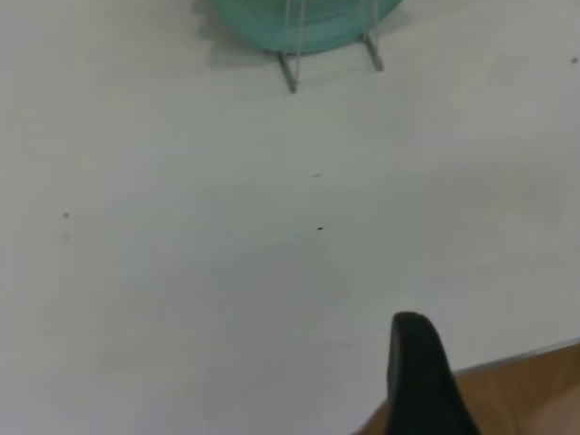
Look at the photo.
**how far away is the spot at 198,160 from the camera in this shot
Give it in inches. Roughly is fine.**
20 in

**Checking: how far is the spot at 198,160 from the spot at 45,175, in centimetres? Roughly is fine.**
13 cm

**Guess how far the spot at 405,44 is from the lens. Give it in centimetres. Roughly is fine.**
56 cm

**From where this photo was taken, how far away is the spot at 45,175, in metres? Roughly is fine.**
0.51 m

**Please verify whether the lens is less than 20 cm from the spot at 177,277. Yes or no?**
no

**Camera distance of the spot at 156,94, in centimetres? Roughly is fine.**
55 cm

